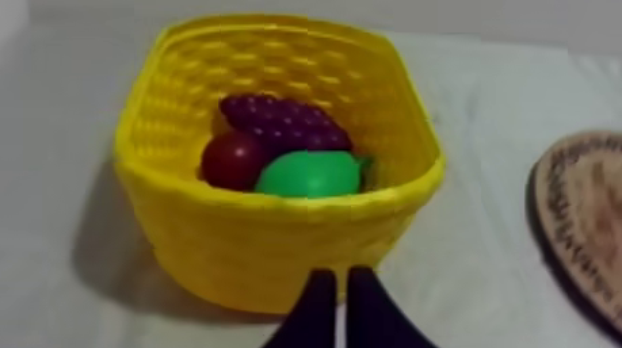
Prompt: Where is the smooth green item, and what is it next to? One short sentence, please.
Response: It is inside the yellow basket, next to a round red item and a purple bunch.

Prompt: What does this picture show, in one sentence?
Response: A yellow woven-look basket with red, green and purple fruit-like items sits on a pale surface, with part of a round wooden-looking piece at the right and dark gripper tips at the bottom.

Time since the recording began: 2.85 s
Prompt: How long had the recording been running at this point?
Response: 2.85 seconds

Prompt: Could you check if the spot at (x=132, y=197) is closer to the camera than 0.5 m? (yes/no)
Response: Yes

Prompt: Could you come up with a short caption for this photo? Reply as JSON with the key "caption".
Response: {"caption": "A yellow basket holding colorful fruit-like items on a pale cloth"}

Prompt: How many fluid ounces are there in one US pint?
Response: 16 fluid ounces

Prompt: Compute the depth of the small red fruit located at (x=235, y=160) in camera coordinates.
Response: 0.374 m

